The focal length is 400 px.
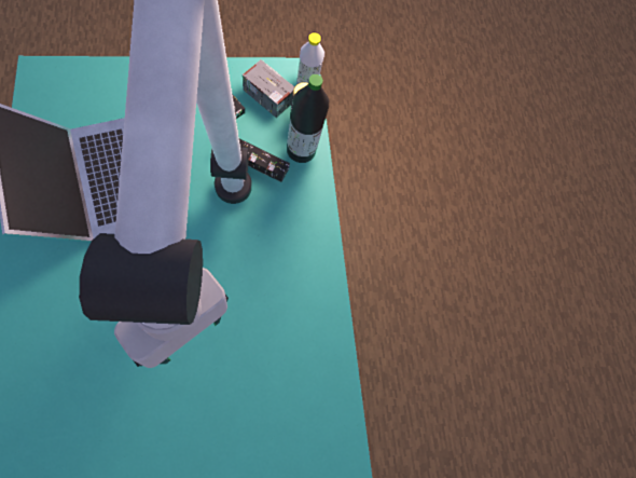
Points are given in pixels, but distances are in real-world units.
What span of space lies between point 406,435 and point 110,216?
1.408 metres

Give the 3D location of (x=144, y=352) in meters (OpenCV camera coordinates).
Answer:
(-0.188, 0.123, 0.432)

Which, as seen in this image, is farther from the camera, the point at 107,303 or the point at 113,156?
the point at 113,156

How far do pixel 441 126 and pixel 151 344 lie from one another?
6.605 ft

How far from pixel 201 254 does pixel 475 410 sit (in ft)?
5.657

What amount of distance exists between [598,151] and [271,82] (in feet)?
6.635

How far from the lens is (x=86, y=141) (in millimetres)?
1062

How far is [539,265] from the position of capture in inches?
77.49

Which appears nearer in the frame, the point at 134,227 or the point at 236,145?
the point at 134,227

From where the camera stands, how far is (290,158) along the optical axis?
45.17 inches

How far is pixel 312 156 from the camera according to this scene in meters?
1.137

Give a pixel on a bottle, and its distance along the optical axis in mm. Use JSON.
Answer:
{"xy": [309, 59], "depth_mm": 1096}

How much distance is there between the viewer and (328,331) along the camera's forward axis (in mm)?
1026

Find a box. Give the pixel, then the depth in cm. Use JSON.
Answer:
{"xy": [267, 87], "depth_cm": 112.2}

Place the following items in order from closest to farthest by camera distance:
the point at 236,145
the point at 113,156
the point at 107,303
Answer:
the point at 107,303 < the point at 236,145 < the point at 113,156

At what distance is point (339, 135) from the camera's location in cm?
201.4

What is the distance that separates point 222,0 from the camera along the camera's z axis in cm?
214.9

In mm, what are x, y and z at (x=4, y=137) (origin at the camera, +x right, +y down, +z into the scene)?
(-709, -230, 886)

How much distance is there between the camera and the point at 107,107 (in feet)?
3.646

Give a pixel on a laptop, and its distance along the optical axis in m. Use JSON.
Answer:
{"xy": [54, 174], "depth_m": 0.965}
